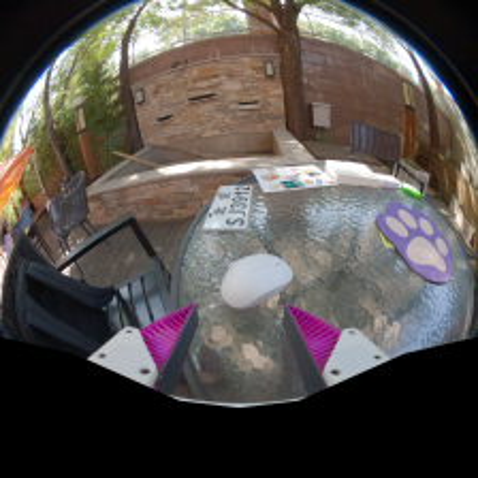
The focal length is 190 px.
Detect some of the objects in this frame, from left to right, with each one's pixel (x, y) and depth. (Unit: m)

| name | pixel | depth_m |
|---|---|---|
| wall lamp | [139, 94] | 2.162 |
| white license plate | [229, 210] | 0.387 |
| white computer mouse | [248, 282] | 0.212 |
| open magazine | [304, 176] | 0.488 |
| gray electrical box | [321, 114] | 2.386 |

